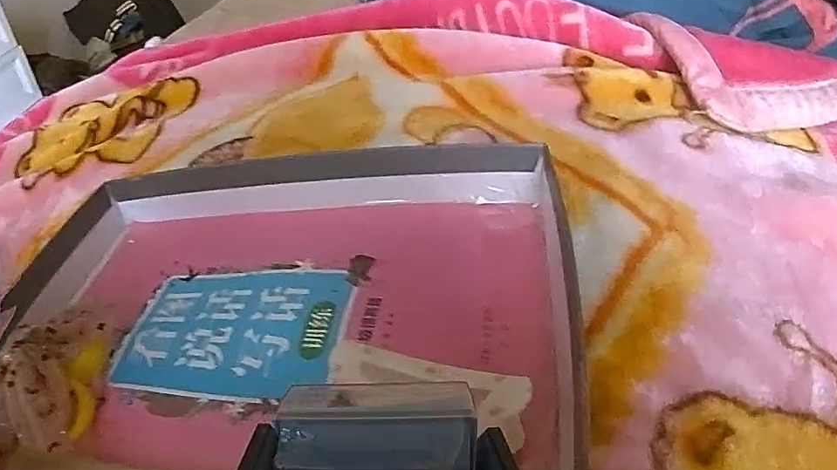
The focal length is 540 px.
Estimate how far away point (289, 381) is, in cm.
23.2
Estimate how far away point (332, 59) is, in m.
0.502
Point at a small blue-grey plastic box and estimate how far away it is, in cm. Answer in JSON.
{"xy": [366, 458], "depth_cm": 10.4}
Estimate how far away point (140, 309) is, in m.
0.290
